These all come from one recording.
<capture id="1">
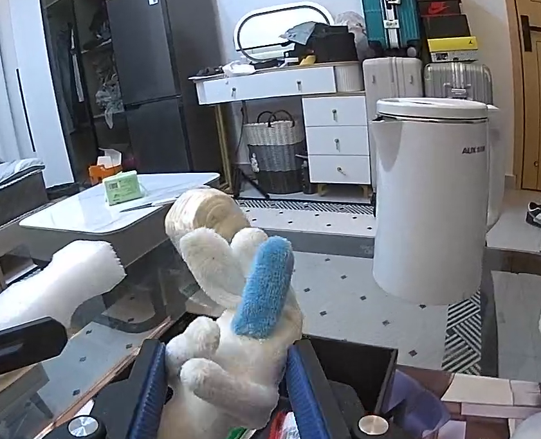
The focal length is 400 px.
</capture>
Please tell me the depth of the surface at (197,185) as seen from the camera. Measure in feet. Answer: 4.5 feet
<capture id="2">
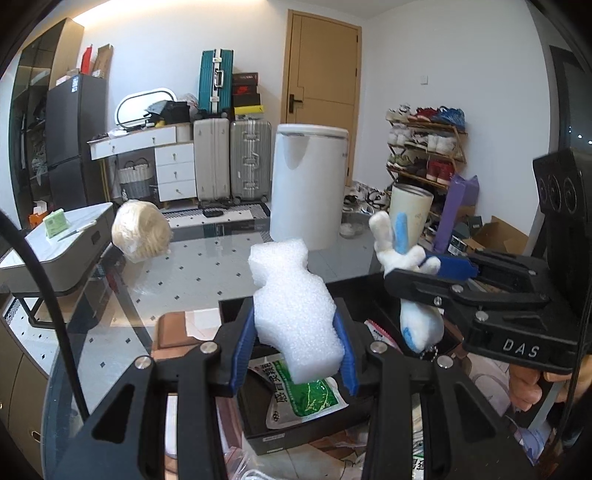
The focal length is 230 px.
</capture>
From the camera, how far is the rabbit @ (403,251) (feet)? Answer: 0.5 feet
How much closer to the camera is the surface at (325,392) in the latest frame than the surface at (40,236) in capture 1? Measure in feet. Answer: 3.4 feet
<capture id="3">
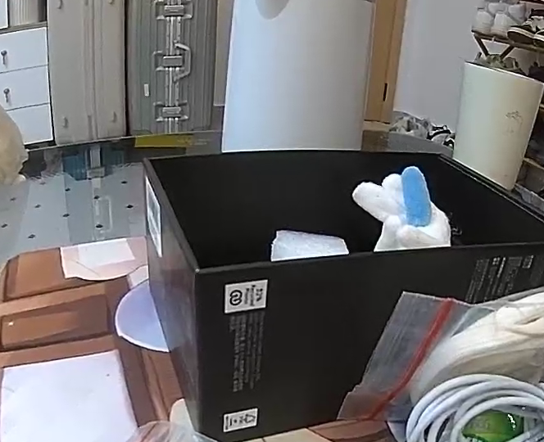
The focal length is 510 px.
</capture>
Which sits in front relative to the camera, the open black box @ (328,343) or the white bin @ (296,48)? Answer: the open black box
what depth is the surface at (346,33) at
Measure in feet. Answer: 1.5 feet
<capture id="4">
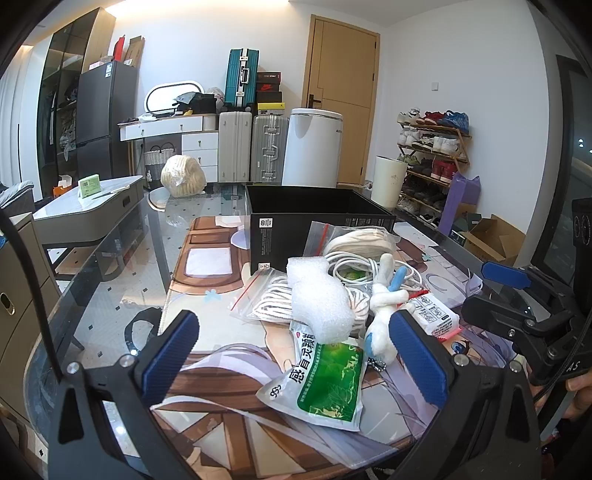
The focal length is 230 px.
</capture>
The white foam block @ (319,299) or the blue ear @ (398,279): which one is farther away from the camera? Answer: the blue ear
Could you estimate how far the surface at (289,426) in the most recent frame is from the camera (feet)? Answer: 0.4 feet
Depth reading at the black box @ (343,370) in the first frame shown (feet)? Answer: 0.9 feet
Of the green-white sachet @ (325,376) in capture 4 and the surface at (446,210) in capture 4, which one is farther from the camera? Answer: the surface at (446,210) in capture 4
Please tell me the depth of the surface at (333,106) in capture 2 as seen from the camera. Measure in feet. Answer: 7.2 feet
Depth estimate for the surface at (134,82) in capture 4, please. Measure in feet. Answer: 4.9 feet
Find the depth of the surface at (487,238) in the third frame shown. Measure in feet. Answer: 0.8 feet
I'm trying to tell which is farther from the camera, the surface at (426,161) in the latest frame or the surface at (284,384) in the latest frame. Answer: the surface at (426,161) in the latest frame
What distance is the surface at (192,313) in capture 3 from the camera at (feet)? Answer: 0.5 feet
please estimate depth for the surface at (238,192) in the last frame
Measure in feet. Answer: 1.8 feet
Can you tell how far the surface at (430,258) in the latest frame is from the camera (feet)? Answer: 1.1 feet
